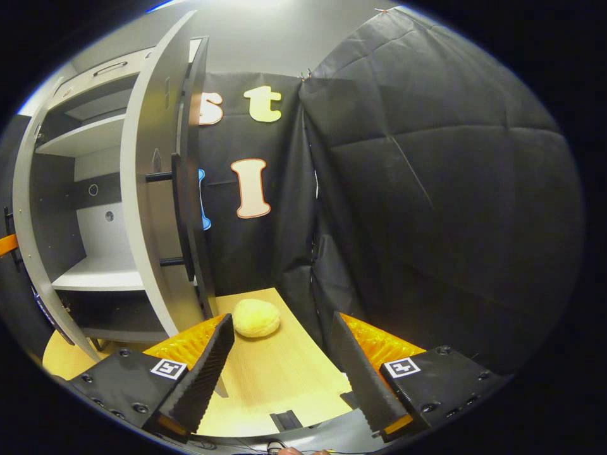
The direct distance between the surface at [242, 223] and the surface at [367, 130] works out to 66.0 centimetres.
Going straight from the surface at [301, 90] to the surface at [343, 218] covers 82.9 centimetres.
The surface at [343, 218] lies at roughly 80.0 centimetres from the camera.
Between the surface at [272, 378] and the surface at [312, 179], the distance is 91.3 centimetres.
